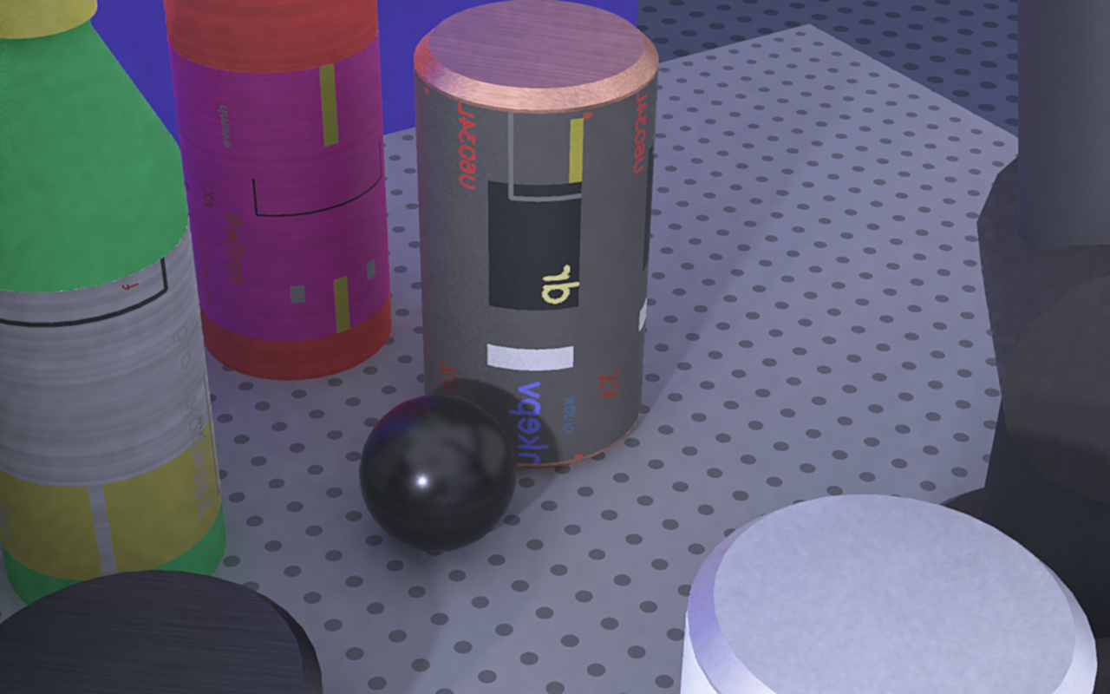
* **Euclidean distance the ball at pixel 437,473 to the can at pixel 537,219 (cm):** 7.1
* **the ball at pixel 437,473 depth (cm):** 45.0
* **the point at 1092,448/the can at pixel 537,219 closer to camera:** point at 1092,448
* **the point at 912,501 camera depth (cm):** 30.4
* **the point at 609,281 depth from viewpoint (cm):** 47.6
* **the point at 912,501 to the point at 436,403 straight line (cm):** 18.4
